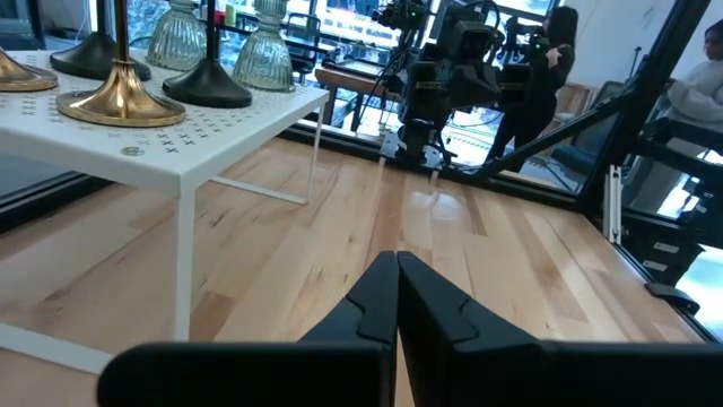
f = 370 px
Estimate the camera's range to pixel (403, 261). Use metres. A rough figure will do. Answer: 0.10 meters
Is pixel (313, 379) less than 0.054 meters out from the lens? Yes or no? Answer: yes
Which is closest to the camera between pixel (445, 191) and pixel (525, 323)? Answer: pixel (525, 323)
